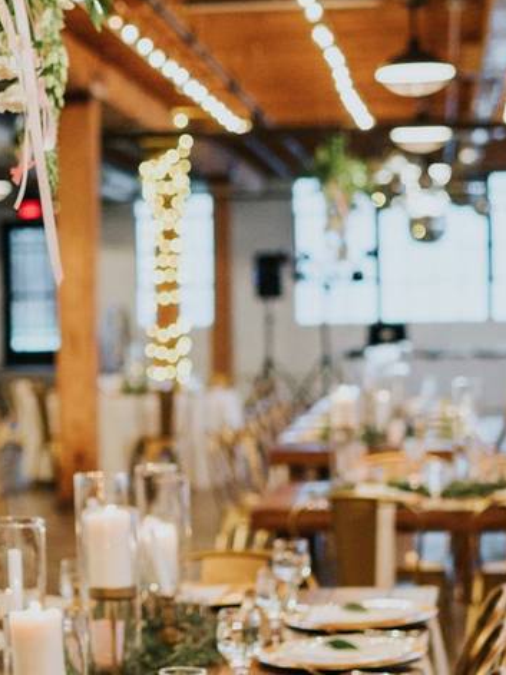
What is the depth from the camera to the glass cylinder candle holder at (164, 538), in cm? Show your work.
Opposite edges: (159, 463), (166, 597)
True size across the line of sight ~ 33.7 cm
Size in pixels = sqrt((166 - 159)**2 + (597 - 463)**2) = 134 px
Focal length ~ 1600 px
Distance = focal length * true size / size in pixels = 1600 * 33.7 / 134 = 402.4 cm
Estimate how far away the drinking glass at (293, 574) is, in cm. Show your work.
Opposite edges: (289, 538), (289, 610)
True size across the line of sight ~ 18.0 cm
Size in pixels = 610 - 538 = 72 px
Distance = focal length * true size / size in pixels = 1600 * 18.0 / 72 = 400.0 cm
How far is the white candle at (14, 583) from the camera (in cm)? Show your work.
Opposite edges: (14, 547), (16, 610)
True size across the line of sight ~ 12.5 cm
Size in pixels = sqrt((16 - 14)**2 + (610 - 547)**2) = 63 px
Distance = focal length * true size / size in pixels = 1600 * 12.5 / 63 = 317.5 cm
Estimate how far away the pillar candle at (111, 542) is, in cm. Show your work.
Opposite edges: (105, 505), (112, 591)
True size across the line of sight ~ 19.8 cm
Size in pixels = sqrt((112 - 105)**2 + (591 - 505)**2) = 86 px
Distance = focal length * true size / size in pixels = 1600 * 19.8 / 86 = 368.4 cm
